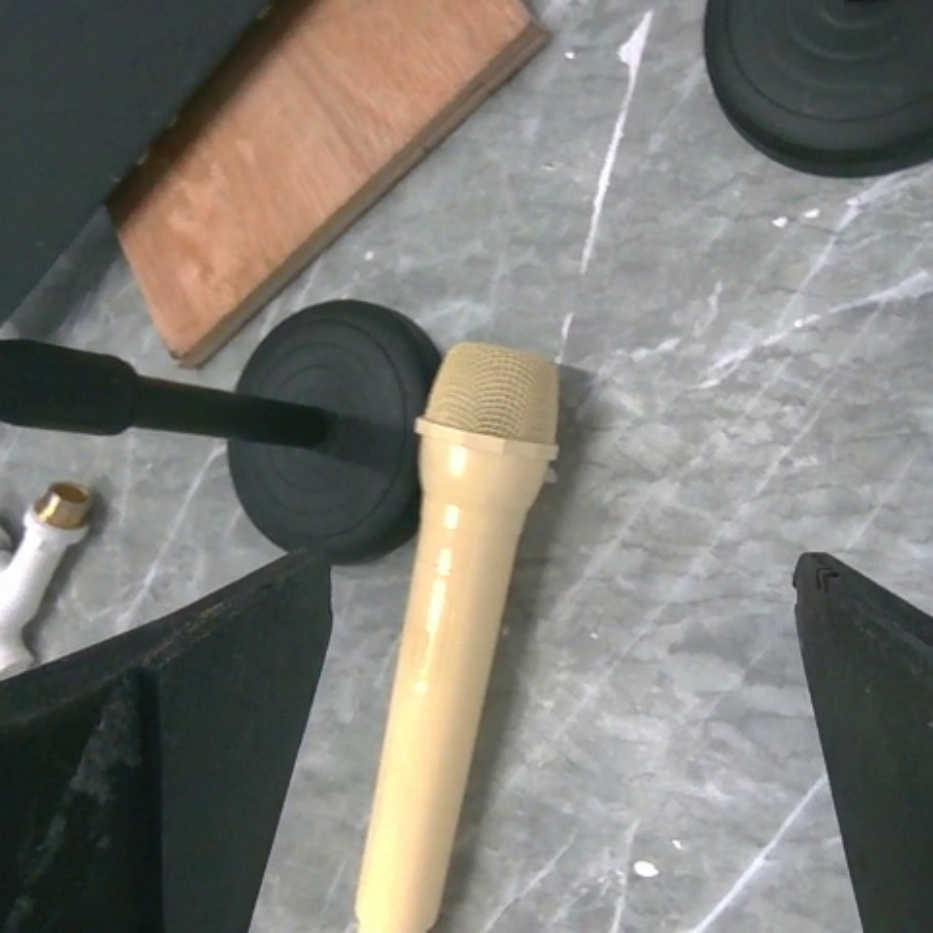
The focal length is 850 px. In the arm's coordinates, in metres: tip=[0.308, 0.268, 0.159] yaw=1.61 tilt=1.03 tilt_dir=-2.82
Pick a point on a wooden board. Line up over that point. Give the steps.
Wooden board: at (354, 76)
Going straight down, the gripper lands at: (765, 557)
Offset right in the image ≈ -0.162 m
Offset up in the image ≈ 0.199 m
Image right, in the arm's axes = (cos(yaw), sin(yaw)) = (cos(1.61), sin(1.61)) = (-0.039, 0.999)
Image up, in the arm's axes = (-sin(yaw), cos(yaw)) = (-0.999, -0.039)
Move = offset right · image right + offset up · image up = -0.162 · (-0.039, 0.999) + 0.199 · (-0.999, -0.039) = (-0.192, -0.170) m
Goal = tip + move = (0.308, 0.268) + (-0.192, -0.170) = (0.116, 0.098) m
Length of the move = √((-0.192)² + (-0.170)²) = 0.256 m
Lined up before moving (within 0.02 m)? 0.256 ≥ 0.02, so no
